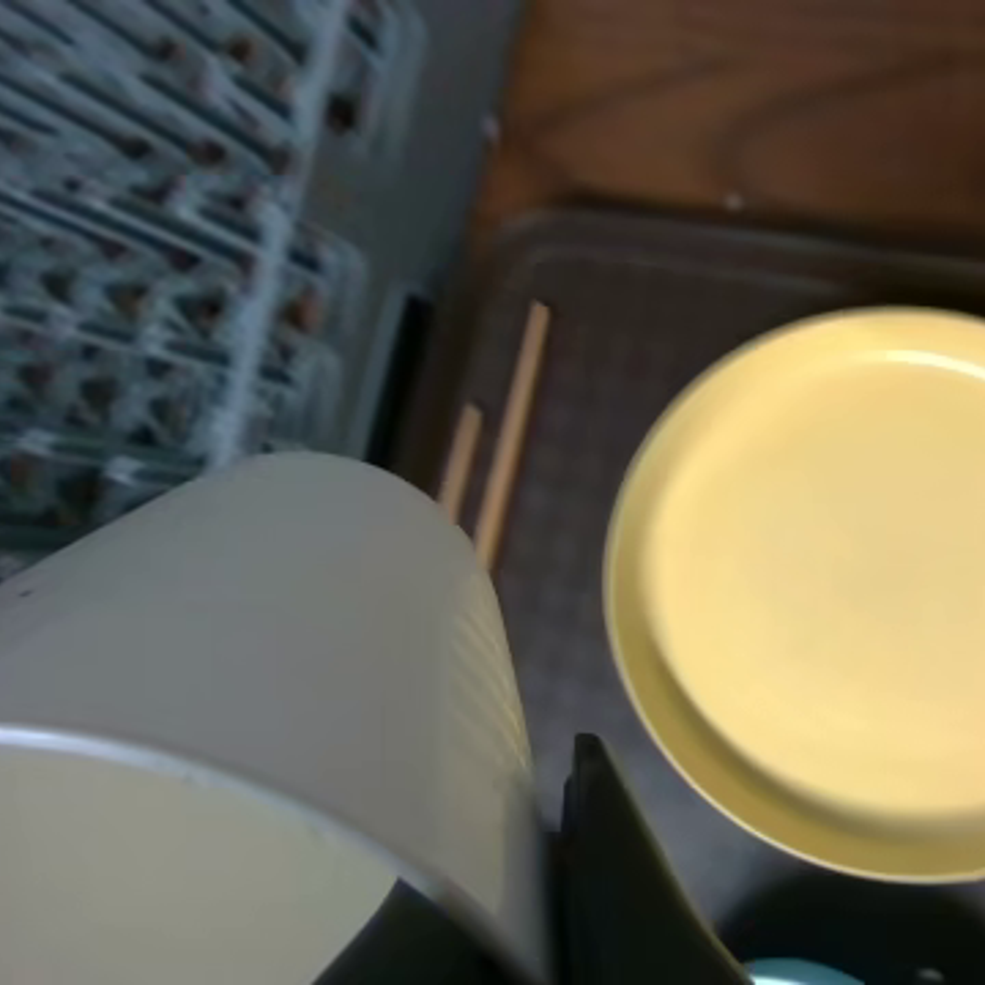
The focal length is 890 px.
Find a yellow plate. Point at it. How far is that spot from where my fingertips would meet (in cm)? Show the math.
Where the fingertips would meet: at (526, 814), depth ≈ 9.5 cm
Yellow plate: at (909, 573), depth ≈ 30.3 cm
Ahead = object depth - fingertip depth = 30.3 - 9.5 = 20.8 cm
Right of the fingertips ≈ 13.0 cm
Down from the fingertips ≈ -0.6 cm
Total distance = √(ahead² + right² + down²) = √(20.8² + 13.0² + (-0.6)²) = 24.5 cm
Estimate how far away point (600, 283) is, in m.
0.362
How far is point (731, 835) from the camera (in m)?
0.321
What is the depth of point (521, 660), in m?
0.361
